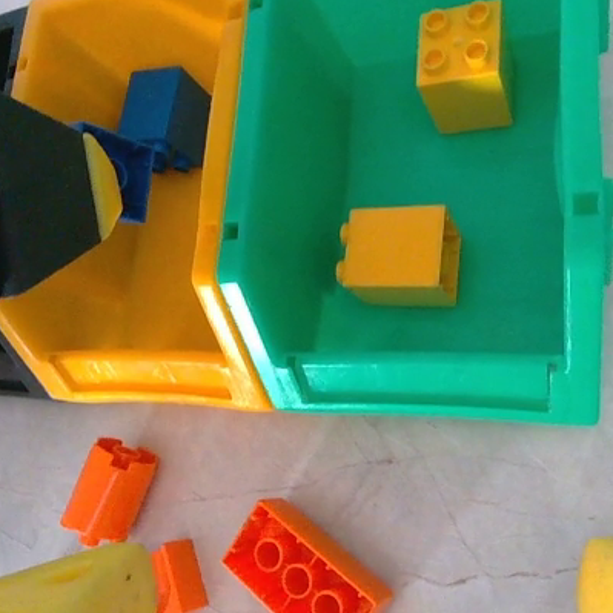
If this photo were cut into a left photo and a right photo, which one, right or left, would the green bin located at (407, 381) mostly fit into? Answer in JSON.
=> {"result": "right"}
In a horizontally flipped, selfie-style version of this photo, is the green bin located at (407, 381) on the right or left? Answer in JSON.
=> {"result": "left"}
